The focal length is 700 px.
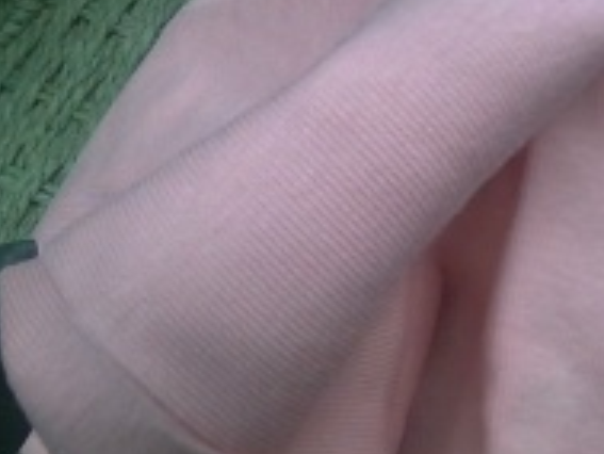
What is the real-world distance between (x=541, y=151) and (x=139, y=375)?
0.051 metres

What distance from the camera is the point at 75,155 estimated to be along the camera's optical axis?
175mm

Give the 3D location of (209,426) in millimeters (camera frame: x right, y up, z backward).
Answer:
(-8, -18, -64)

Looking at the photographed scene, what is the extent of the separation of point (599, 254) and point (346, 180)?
35 millimetres

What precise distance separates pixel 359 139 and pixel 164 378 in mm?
28

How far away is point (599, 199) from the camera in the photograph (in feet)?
0.255

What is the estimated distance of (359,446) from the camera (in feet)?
0.242

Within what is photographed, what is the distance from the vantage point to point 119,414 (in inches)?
2.53

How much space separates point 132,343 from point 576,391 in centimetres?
4.8

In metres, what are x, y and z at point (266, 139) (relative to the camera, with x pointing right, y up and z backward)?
(-0.003, 0.008, -0.062)

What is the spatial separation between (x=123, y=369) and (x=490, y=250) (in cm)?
4.3

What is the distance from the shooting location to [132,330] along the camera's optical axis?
0.063 m

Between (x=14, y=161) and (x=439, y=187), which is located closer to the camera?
(x=439, y=187)

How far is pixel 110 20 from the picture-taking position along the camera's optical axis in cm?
18.7

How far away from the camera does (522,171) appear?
83mm

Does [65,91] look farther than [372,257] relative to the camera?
Yes

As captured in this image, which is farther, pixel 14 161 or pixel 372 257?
pixel 14 161

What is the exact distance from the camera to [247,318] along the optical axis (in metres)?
0.061

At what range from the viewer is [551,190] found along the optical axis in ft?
0.265

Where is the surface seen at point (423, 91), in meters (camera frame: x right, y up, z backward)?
(0.011, 0.012, -0.061)
